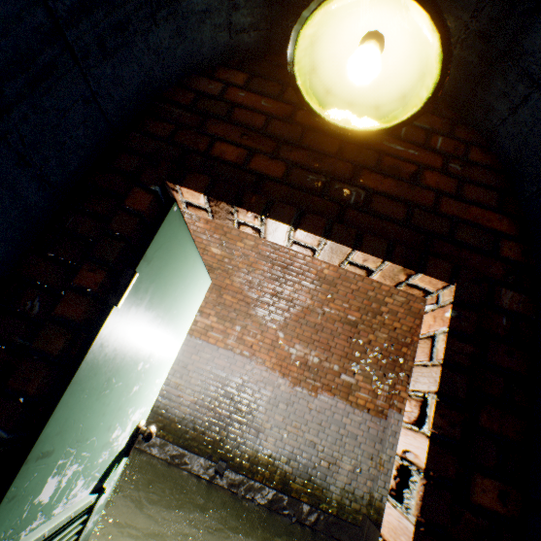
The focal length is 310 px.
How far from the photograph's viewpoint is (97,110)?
1090 mm

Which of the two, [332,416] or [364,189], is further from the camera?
[332,416]

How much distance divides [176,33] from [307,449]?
5.67 metres

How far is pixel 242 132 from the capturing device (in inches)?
49.6

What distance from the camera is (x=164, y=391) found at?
5377mm

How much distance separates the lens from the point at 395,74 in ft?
3.38

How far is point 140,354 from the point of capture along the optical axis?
1.45 metres

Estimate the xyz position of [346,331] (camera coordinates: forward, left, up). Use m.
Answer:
(5.69, -1.37, -1.10)

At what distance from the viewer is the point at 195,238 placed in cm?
582

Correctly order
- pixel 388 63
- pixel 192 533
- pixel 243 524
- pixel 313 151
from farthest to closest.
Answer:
pixel 243 524
pixel 192 533
pixel 313 151
pixel 388 63

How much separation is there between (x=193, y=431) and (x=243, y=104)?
5.28 meters

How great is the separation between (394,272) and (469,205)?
419mm

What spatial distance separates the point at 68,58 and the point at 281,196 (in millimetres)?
787

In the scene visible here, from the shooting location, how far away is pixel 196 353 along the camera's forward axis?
5.60m

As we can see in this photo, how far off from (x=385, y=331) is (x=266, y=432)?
106 inches

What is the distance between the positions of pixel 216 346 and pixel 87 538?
156 inches

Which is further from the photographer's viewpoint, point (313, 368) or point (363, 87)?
point (313, 368)

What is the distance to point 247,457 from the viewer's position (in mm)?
5131

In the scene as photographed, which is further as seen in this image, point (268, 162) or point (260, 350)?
point (260, 350)

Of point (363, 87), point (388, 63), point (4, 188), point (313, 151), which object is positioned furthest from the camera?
point (313, 151)

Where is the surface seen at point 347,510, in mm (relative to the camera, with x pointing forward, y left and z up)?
(4980, -1191, -3730)

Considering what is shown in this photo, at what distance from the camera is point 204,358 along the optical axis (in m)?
5.57

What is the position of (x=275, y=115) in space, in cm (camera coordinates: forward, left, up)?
(130, -2, 66)
